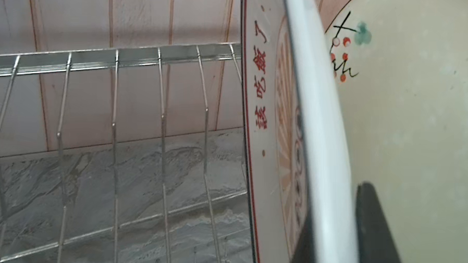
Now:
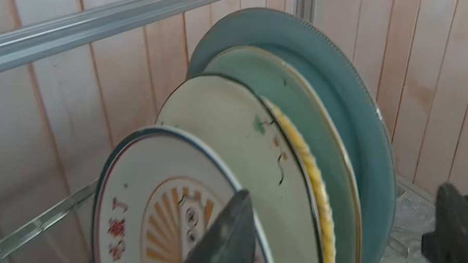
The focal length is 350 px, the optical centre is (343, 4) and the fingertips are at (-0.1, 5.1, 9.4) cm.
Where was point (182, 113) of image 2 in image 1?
[381, 11]
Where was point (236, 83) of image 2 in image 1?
out of view
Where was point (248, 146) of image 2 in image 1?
out of view
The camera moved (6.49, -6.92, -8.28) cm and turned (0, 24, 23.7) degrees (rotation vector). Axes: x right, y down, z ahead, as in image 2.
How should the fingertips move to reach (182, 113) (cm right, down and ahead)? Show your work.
Match in image 1: (381, 11)
Lens distortion: small
With the camera's turn undone = (381, 11) rotated by (0, -24, -23.7) degrees = (235, 26)
Disparity in y = 26 − 113 = -87 px
Pixels from centre = 26 − 4 = 22 px
Depth = (focal length × move down − pixels from centre × move ahead) / disparity = (350 × (-6.92) − 22 × (-8.28)) / (-87) = (-2422 − (-182.16)) / (-87) = -2239.84 / (-87) = 25.7 cm
Right of the camera ≈ -11.8 cm
Down from the camera ≈ 7.4 cm
Offset = (right, down, depth) − fingertips = (-11.8, 7.4, 25.7) − (-0.1, 5.1, 9.4) = (-11.7, 2.3, 16.3) cm
Between the fingers? no
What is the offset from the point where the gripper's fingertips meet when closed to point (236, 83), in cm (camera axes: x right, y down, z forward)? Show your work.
Match in image 1: out of view, so can't triangulate
Depth ≈ 23.3 cm
Right of the camera ≈ -7.1 cm
Down from the camera ≈ 4.9 cm
Offset = (right, down, depth) − fingertips = (-7.1, 4.9, 23.3) − (-0.1, 5.1, 9.4) = (-7.0, -0.2, 13.9) cm
Between the fingers? no
